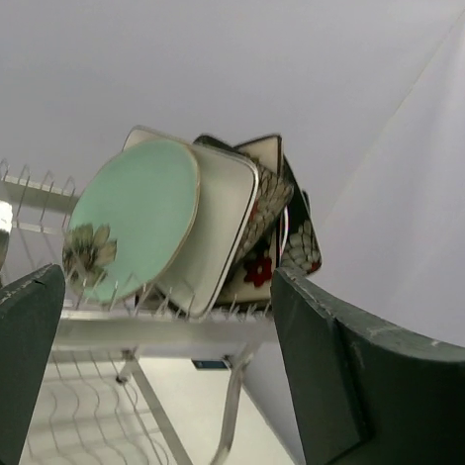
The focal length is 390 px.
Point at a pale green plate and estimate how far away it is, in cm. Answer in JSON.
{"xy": [141, 197], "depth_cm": 42.5}
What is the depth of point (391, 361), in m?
0.06
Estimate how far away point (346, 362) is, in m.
0.08
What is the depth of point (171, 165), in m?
0.41
